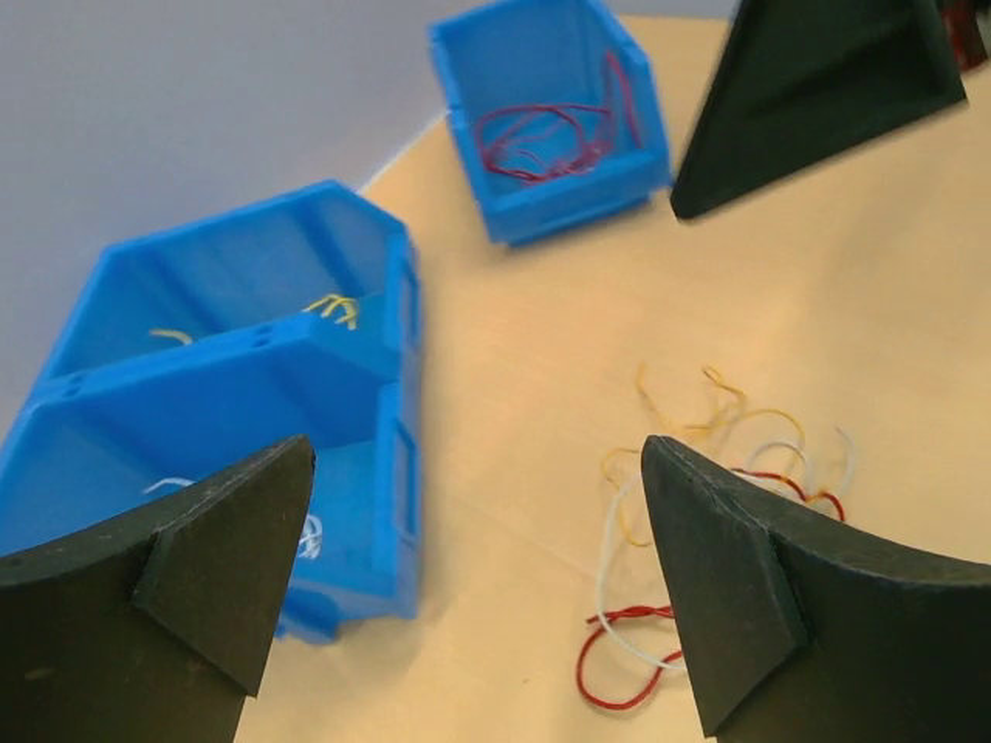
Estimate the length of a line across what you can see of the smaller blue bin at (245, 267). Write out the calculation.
True size ~ 24.7 cm
Edges: (83, 293), (415, 273)
Size in the image = sqrt((415 - 83)**2 + (293 - 273)**2) = 333 px
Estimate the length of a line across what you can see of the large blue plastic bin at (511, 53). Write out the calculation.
True size ~ 14.9 cm
Edges: (455, 140), (651, 75)
Size in the image = sqrt((651 - 455)**2 + (140 - 75)**2) = 206 px
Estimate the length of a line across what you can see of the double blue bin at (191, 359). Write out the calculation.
True size ~ 24.9 cm
Edges: (22, 412), (418, 412)
Size in the image = 418 - 22 = 396 px
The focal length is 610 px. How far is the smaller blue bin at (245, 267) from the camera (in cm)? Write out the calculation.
Distance from the camera = focal length * true size / size in the image = 610 * 24.7 / 333 = 45.2 cm
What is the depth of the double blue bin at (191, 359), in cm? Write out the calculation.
Distance from the camera = focal length * true size / size in the image = 610 * 24.9 / 396 = 38.4 cm
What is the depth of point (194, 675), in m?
0.094
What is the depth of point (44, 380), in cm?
39.5
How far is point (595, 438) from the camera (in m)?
0.388
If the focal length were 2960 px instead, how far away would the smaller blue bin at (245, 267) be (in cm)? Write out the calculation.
Distance from the camera = focal length * true size / size in the image = 2960 * 24.7 / 333 = 219.6 cm
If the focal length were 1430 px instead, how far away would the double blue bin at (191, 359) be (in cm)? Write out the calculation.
Distance from the camera = focal length * true size / size in the image = 1430 * 24.9 / 396 = 89.9 cm
